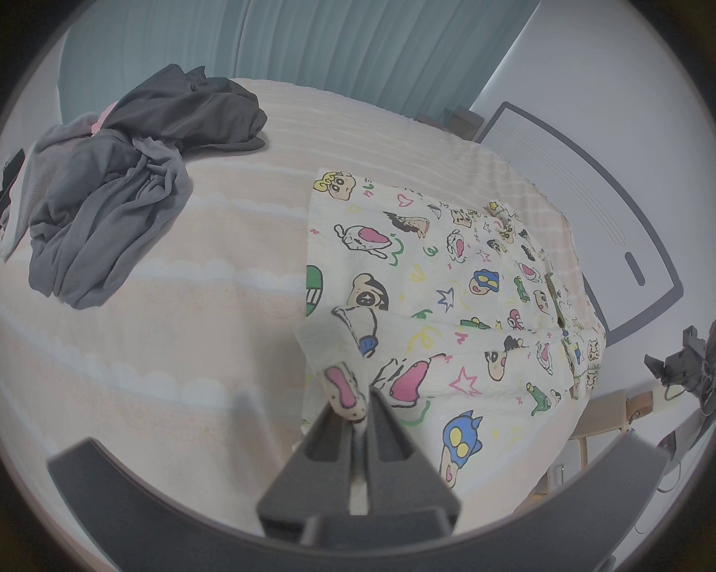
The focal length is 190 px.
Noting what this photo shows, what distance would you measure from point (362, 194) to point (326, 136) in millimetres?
218

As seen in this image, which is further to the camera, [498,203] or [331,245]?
[498,203]

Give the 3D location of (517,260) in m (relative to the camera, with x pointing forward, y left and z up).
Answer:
(0.303, -0.305, 0.049)

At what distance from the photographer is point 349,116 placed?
458 mm

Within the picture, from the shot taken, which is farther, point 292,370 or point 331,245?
point 331,245

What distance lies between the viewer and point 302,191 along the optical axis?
7.41 inches

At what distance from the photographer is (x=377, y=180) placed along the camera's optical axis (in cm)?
25.7

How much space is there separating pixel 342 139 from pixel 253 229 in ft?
0.982

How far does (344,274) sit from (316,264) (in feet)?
0.071

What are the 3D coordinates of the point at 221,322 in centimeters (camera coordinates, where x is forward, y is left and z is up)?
(10.2, 8.2, -2.2)

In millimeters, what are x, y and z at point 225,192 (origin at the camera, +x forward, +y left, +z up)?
(155, 129, 92)

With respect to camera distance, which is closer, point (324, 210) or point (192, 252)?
point (192, 252)

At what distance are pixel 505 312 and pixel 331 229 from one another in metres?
0.222

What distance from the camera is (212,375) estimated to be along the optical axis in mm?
86

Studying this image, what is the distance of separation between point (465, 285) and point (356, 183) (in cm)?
16.9

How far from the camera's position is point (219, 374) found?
0.088 m

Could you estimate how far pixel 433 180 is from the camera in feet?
1.125

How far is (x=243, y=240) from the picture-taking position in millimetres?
136

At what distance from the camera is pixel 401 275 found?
160 mm

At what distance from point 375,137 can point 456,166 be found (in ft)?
0.987

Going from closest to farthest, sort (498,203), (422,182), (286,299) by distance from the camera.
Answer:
(286,299)
(422,182)
(498,203)

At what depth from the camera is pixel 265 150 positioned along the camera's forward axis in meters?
0.219

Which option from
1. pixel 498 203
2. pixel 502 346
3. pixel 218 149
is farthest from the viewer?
pixel 498 203
